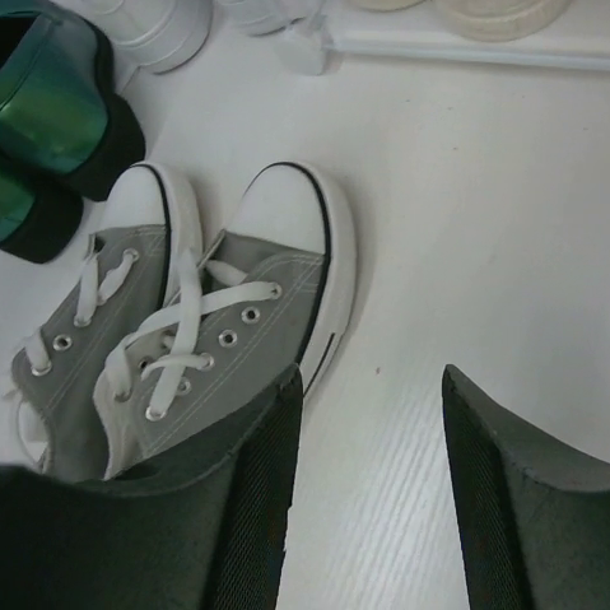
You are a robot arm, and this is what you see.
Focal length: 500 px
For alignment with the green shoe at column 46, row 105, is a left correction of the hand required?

yes

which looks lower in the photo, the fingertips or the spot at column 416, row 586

the spot at column 416, row 586

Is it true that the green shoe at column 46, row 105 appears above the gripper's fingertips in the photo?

yes

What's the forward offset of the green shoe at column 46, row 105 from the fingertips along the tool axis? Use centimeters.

around 25.2 centimeters

